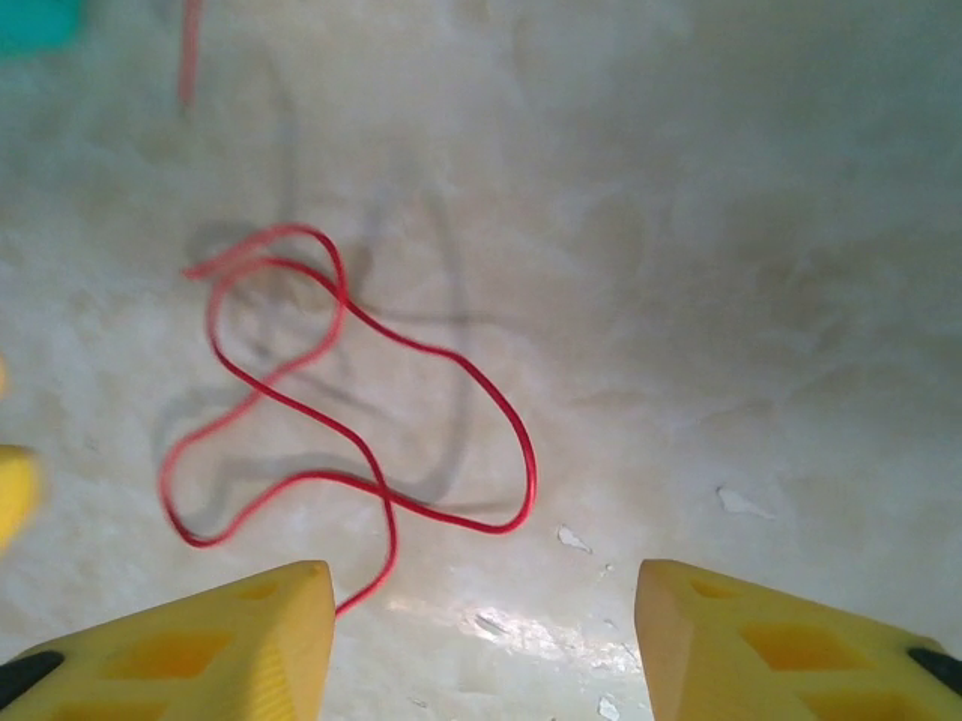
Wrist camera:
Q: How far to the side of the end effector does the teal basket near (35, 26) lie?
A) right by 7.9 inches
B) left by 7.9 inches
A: B
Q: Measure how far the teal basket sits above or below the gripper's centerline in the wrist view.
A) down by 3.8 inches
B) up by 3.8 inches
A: B
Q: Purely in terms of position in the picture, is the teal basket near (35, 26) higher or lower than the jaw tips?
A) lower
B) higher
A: B
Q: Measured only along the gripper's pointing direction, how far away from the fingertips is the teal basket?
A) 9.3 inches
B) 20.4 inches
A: A
